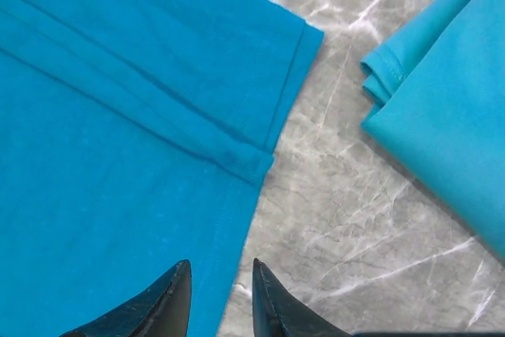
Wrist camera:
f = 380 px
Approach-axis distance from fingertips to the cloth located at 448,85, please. 129 millimetres
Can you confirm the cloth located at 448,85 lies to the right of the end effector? yes
